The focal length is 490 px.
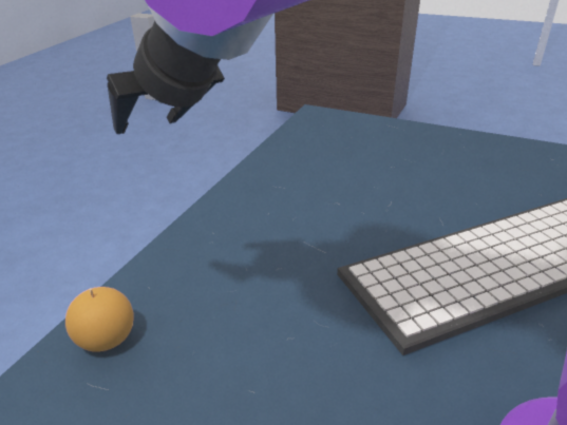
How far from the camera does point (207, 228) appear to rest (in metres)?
0.65

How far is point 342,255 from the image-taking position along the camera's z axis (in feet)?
1.97

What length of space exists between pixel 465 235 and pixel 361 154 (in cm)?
26.9

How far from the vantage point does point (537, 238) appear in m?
0.59

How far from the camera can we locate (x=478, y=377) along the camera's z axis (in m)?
0.45

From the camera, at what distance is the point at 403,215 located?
2.201 ft

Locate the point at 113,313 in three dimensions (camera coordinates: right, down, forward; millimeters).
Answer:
(-160, 95, 456)

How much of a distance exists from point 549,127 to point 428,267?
2.13m

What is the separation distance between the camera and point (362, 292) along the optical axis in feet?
1.72

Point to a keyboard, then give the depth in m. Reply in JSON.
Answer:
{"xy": [476, 273], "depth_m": 0.544}

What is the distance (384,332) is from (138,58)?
1.114ft

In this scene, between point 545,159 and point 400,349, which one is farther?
point 545,159

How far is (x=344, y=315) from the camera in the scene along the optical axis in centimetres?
51.7

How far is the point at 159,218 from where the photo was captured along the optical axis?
175.5 cm

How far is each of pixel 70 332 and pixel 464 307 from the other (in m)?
0.39

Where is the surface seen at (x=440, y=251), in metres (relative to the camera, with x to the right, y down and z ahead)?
(0.185, 0.046, 0.582)
